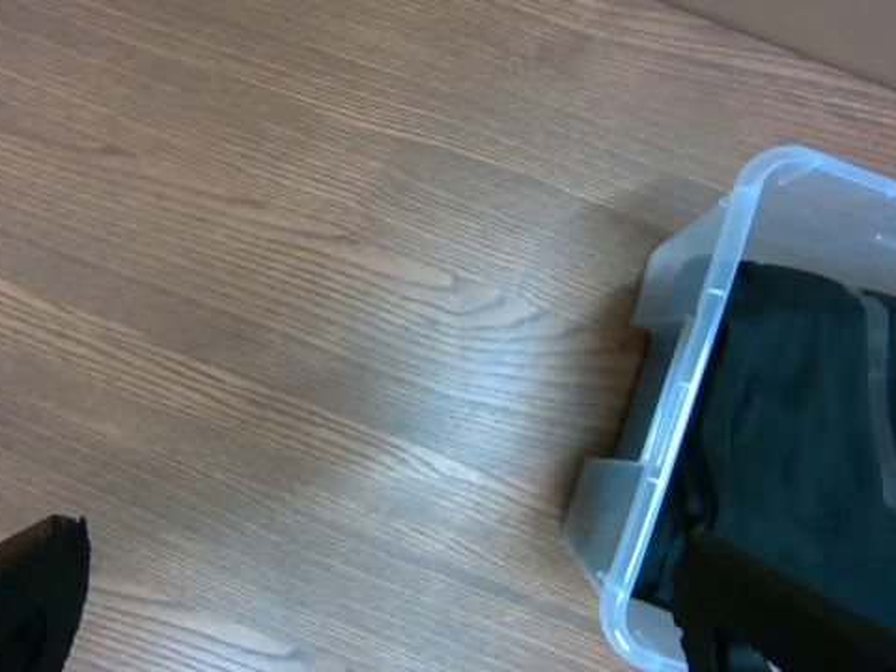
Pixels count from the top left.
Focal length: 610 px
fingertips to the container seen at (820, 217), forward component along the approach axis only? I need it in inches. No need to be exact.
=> About 11 inches.
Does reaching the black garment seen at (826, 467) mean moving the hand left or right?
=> Right.
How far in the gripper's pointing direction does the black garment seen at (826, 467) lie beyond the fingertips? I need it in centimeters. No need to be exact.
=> About 19 centimeters.
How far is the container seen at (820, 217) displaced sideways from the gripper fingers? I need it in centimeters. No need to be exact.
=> 26 centimeters right.
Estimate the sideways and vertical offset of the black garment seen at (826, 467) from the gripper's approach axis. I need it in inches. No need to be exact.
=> 9 inches right, 5 inches down.
